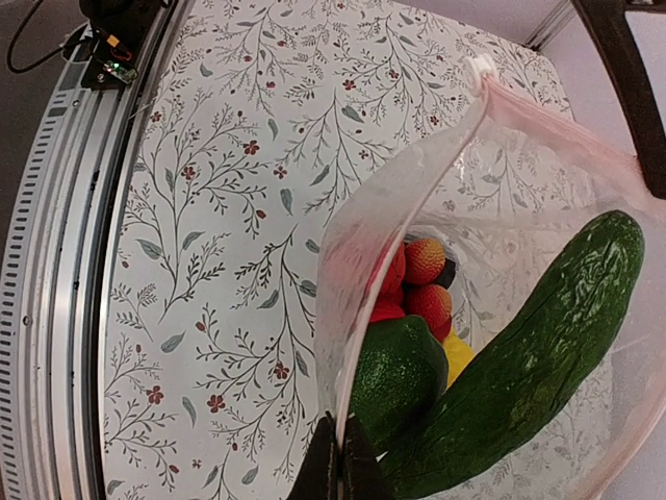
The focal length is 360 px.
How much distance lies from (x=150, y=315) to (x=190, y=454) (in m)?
0.147

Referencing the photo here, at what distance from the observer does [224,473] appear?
0.293 meters

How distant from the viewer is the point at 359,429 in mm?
83

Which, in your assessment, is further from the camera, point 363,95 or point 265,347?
point 363,95

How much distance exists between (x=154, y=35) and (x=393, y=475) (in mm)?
559

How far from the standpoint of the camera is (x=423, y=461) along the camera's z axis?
0.414ft

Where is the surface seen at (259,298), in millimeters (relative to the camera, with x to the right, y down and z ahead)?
(-75, 51, 348)

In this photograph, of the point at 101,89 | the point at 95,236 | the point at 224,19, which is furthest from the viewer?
the point at 224,19

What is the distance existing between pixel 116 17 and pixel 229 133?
0.226m

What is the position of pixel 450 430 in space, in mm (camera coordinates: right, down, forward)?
(47, 74, 125)

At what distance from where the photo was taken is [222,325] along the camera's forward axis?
33.3cm

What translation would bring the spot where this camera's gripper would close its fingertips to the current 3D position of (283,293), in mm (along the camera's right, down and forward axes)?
(-53, -6, 261)

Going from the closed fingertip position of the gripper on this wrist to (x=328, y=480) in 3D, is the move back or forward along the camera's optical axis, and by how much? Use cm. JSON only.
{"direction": "back", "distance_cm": 3.1}

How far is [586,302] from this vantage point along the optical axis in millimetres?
106

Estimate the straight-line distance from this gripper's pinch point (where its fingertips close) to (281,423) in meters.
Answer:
0.263

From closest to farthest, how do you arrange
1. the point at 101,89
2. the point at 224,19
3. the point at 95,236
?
the point at 95,236 < the point at 101,89 < the point at 224,19

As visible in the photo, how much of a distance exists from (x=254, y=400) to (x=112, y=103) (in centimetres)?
39.2

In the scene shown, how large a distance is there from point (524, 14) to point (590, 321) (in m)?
0.747

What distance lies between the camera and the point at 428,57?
1.613 ft

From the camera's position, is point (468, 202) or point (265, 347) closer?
point (265, 347)

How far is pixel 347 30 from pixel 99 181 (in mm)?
406

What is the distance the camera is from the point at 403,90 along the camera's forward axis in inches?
18.10

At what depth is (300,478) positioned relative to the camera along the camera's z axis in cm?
6.3

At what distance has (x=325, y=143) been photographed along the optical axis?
409 mm

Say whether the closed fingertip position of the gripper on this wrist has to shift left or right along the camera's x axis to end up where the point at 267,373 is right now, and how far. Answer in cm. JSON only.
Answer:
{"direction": "left", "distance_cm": 6.7}

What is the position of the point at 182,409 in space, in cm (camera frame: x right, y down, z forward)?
(-14.9, 15.9, 30.2)
